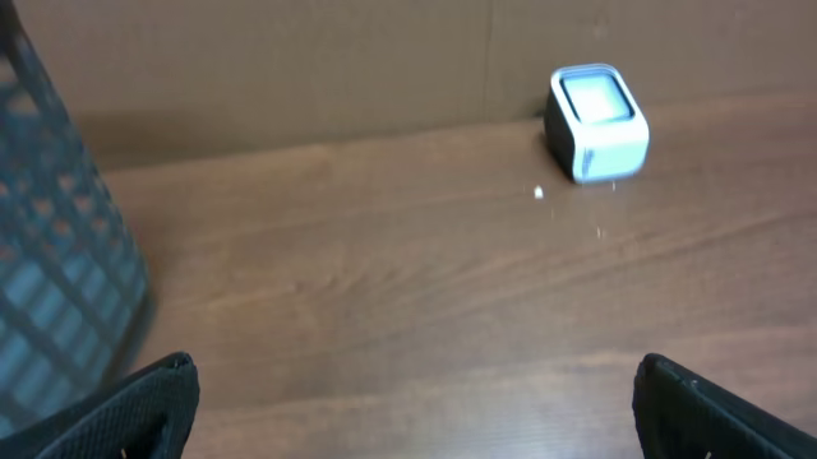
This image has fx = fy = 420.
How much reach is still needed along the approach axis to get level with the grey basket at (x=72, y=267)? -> It's 17 centimeters.
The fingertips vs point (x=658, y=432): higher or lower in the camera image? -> In the camera image, the fingertips appear higher than point (x=658, y=432).
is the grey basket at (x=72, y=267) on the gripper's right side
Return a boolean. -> false
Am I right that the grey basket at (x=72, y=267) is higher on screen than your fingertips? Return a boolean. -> True.
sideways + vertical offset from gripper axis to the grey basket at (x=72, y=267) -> You'd move 23 centimeters to the left and 7 centimeters down.
